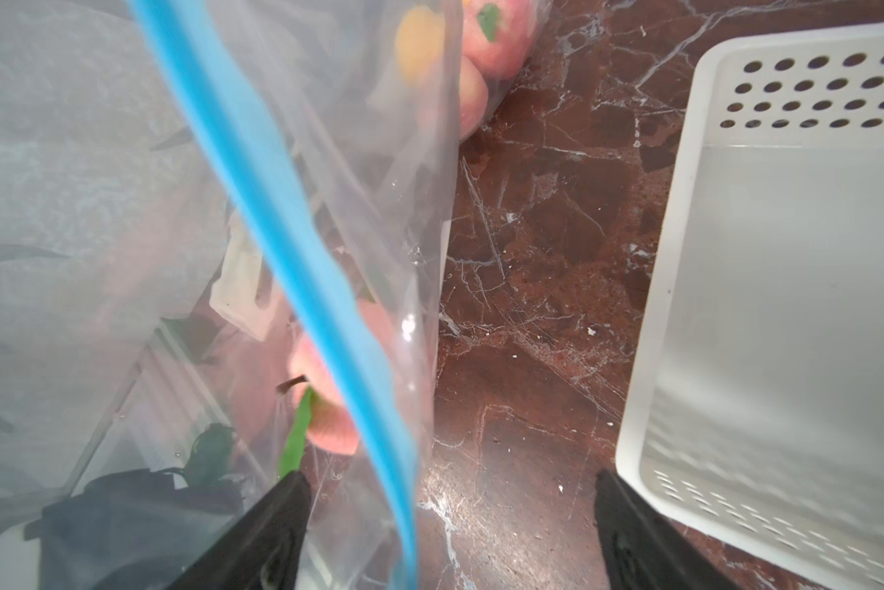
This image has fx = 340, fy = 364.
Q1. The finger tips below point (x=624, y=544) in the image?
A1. No.

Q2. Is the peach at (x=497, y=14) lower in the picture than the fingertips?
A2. No.

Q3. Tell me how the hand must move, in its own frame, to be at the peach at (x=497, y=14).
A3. Right: 41 mm, then up: 163 mm, then forward: 311 mm.

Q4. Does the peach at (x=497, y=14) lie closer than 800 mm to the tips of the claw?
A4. Yes.

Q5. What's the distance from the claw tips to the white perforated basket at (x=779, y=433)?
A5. 242 mm.

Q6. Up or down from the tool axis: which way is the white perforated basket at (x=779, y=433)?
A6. Down.

